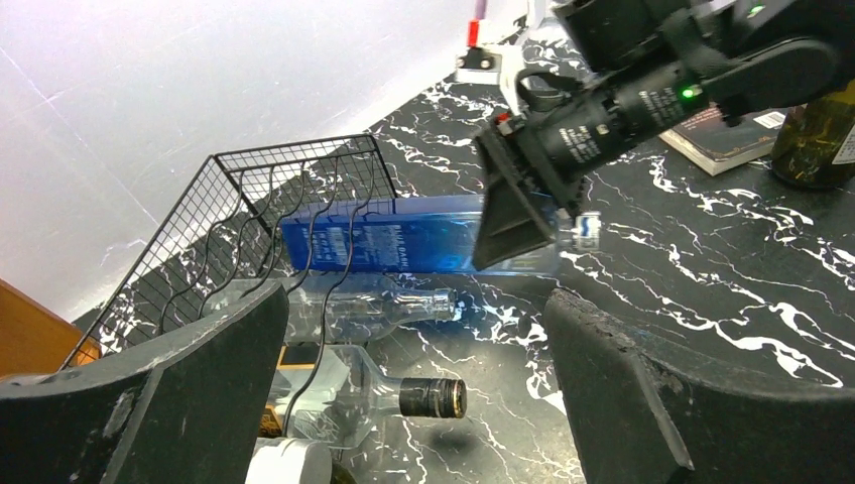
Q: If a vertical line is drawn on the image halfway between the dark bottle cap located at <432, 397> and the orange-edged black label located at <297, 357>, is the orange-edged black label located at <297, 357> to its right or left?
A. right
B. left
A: B.
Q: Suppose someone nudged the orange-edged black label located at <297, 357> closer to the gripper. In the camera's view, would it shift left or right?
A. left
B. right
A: B.
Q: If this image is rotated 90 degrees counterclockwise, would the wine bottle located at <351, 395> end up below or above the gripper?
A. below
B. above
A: A.
